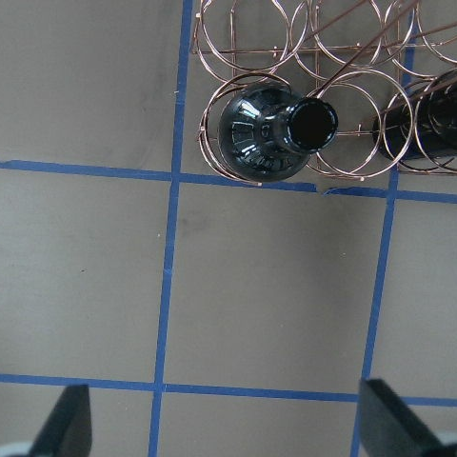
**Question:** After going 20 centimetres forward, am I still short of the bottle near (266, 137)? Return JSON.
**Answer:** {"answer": false}

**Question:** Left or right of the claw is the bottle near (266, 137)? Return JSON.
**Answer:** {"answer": "right"}

